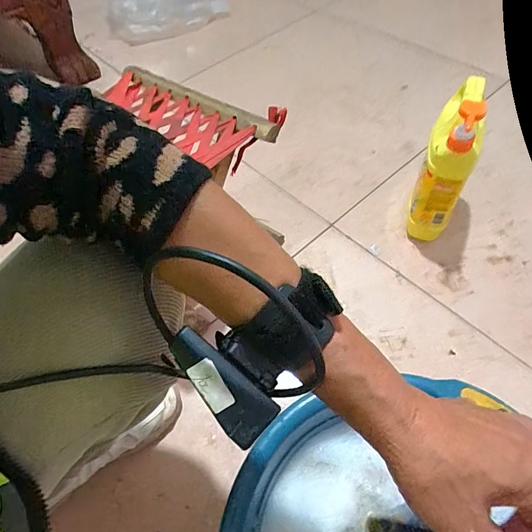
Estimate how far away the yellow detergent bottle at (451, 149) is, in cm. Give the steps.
Edges: (478, 75), (423, 242)
True size ≈ 26.7 cm
Size in the image = √((478 - 423)² + (242 - 75)²) = 176 px
Focal length ≈ 390 px
Distance from the camera = focal length · true size / size in the image = 390 · 26.7 / 176 = 59.2 cm
